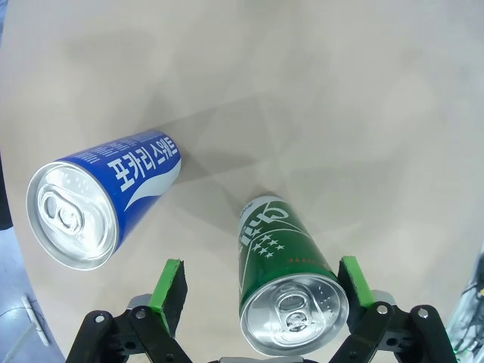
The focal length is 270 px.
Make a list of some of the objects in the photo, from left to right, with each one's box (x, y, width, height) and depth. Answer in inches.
- blue beverage can: [26, 130, 155, 141]; 4.2 in
- green soda can: [238, 196, 111, 160]; 4.6 in

